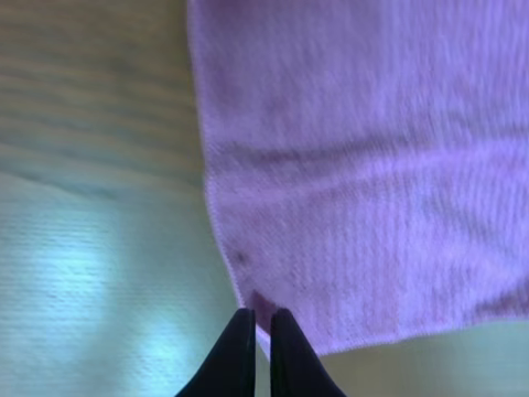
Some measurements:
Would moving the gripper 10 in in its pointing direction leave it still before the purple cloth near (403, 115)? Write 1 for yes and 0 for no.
0

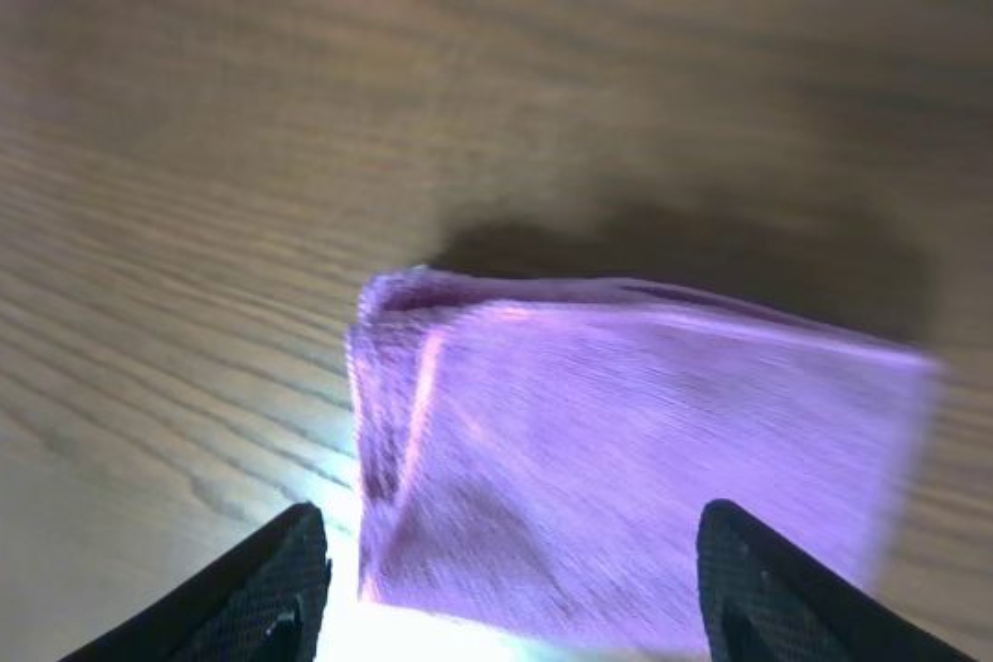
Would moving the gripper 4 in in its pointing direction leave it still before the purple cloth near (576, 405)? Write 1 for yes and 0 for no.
0

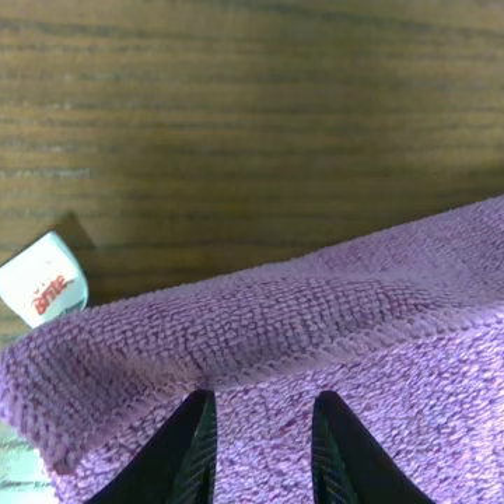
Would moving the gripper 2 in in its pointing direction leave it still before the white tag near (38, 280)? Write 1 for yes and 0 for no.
0

